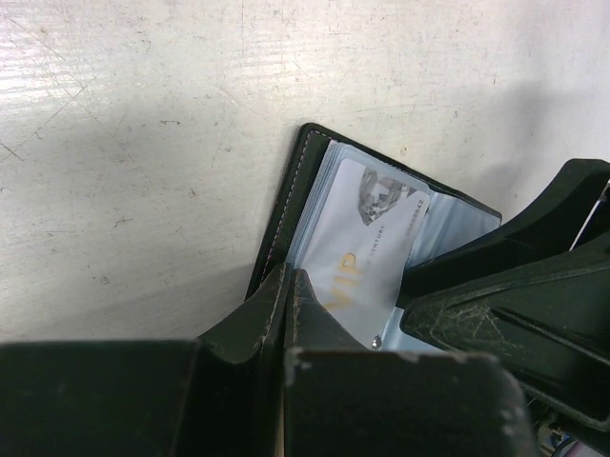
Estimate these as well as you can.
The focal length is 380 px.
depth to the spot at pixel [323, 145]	15.0 cm.
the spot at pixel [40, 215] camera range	10.7 cm.
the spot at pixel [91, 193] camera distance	11.3 cm.
